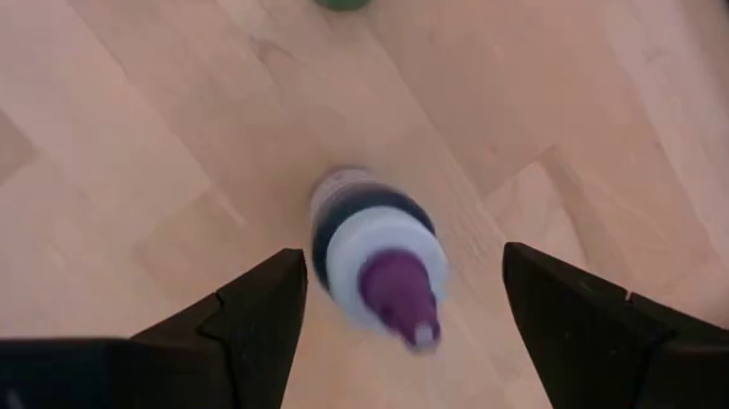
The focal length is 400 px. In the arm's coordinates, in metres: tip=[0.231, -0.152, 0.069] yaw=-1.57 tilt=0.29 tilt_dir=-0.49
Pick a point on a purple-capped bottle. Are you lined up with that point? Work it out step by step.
Purple-capped bottle: at (379, 256)
Spot straight below the gripper: (407, 258)
Gap right in the image ≈ -0.009 m
Gap up in the image ≈ 0.004 m
Image right, in the arm's axes = (cos(yaw), sin(yaw)) = (cos(-1.57), sin(-1.57)) = (0.001, -1.000)
Image up, in the arm's axes = (-sin(yaw), cos(yaw)) = (1.000, 0.001)
Move = gap right × image right + gap up × image up = -0.009 × (0.001, -1.000) + 0.004 × (1.000, 0.001) = (0.004, 0.009) m
Target = tip + move = (0.231, -0.152) + (0.004, 0.009) = (0.235, -0.143) m
Distance to move = √(0.004² + 0.009²) = 0.010 m
Lined up (within 0.02 m)? 0.010 < 0.02, so yes
